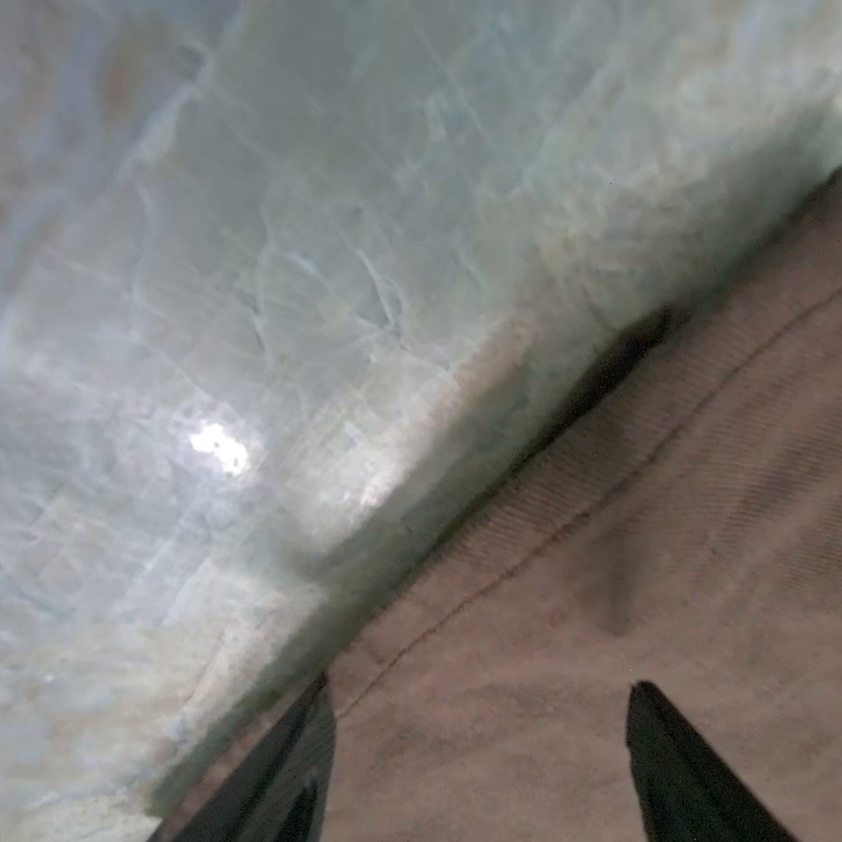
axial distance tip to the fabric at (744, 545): 1 inch
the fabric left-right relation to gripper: right
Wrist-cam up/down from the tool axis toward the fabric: up
